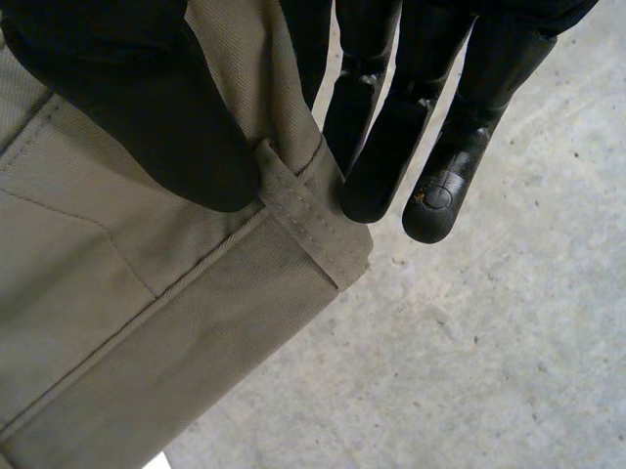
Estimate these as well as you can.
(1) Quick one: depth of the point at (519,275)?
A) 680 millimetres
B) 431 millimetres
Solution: A)
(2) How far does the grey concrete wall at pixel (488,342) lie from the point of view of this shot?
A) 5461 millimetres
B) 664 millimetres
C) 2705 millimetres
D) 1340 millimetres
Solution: B)
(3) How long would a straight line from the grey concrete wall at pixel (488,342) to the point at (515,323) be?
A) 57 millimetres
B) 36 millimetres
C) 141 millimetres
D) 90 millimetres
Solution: A)
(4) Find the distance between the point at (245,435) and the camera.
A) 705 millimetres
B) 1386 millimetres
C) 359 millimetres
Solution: A)
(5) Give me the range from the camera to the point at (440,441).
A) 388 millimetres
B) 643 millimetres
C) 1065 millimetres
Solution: B)
